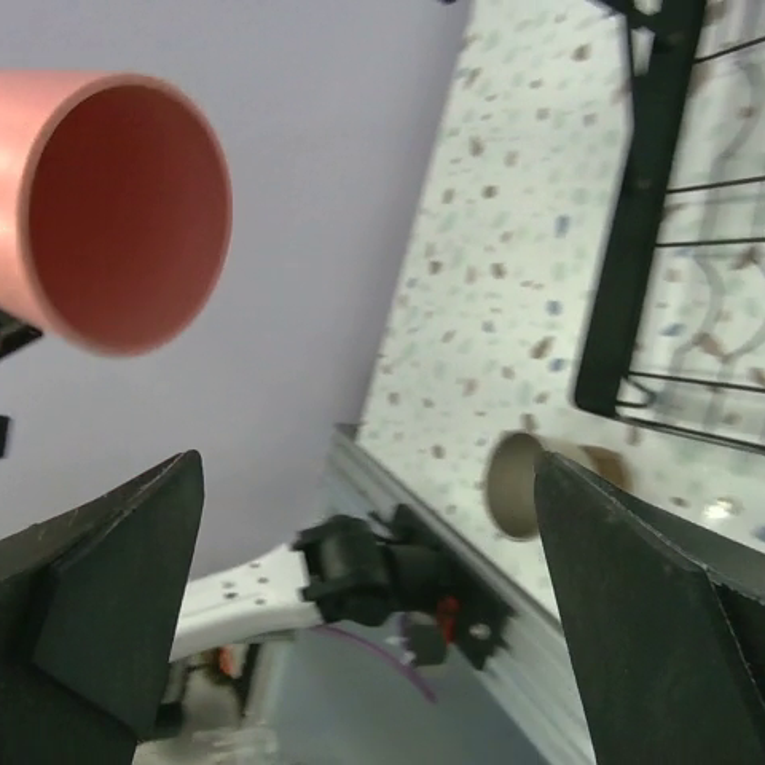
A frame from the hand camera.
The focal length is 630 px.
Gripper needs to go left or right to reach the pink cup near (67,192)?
I'm going with left.

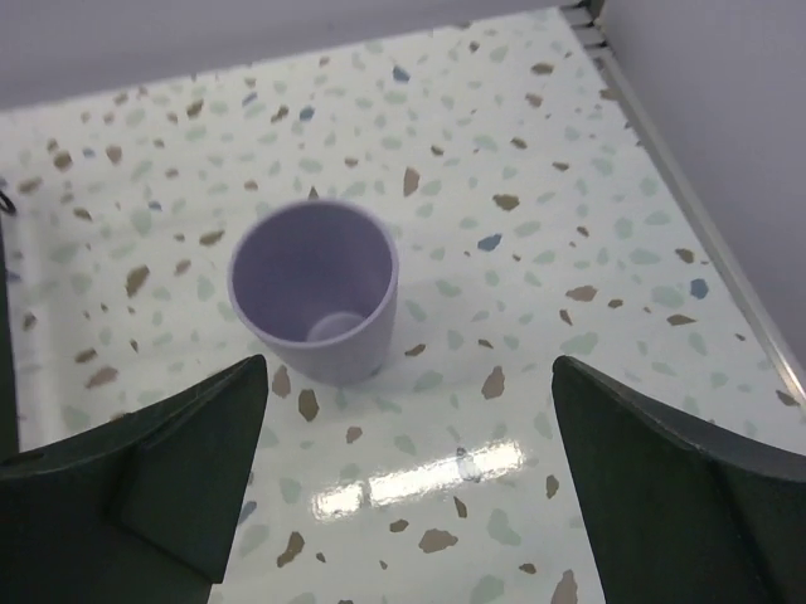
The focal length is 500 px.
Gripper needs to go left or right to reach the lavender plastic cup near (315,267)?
I'm going with left.

